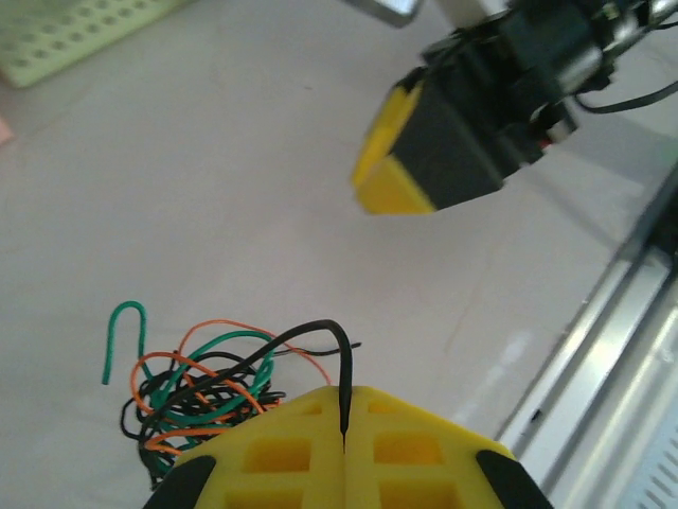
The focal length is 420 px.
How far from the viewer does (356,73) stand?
14.94 inches

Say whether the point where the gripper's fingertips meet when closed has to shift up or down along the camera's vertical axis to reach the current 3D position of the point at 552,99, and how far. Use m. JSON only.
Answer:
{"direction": "up", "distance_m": 0.098}

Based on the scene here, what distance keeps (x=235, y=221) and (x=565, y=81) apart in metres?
0.230

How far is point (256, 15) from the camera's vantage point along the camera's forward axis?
38.6 centimetres

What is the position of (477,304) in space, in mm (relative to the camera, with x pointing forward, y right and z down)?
(323, 107, 39)

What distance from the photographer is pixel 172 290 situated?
29.5 centimetres

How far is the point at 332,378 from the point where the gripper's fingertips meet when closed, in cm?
20.4

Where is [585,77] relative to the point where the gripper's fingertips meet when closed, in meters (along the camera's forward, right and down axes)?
(0.095, 0.111, -0.115)

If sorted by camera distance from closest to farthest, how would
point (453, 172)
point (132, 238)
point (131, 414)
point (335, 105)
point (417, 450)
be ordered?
1. point (417, 450)
2. point (453, 172)
3. point (131, 414)
4. point (132, 238)
5. point (335, 105)

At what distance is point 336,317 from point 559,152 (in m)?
0.261

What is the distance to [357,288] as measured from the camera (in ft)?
1.030

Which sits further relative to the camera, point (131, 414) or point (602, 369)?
point (602, 369)

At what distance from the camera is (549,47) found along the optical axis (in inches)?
7.07

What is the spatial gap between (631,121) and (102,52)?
495 millimetres

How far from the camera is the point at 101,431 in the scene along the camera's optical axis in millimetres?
261

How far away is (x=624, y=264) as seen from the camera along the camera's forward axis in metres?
0.353

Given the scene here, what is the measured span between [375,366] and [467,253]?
11.8 cm

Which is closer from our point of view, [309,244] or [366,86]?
[309,244]

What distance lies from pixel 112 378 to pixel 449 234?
0.874 ft

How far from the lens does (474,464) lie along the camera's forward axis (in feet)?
0.200

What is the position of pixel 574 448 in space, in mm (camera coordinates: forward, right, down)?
(298, 170, 140)

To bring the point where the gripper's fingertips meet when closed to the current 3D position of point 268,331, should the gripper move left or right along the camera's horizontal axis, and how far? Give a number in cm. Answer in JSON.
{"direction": "left", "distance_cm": 5.2}

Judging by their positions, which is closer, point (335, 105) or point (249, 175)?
point (249, 175)

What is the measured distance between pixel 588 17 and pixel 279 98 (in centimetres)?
24.3

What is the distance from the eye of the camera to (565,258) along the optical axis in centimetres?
34.7

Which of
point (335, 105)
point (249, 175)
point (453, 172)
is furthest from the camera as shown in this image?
point (335, 105)

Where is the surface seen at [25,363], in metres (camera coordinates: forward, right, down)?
(0.268, -0.204, 0.071)
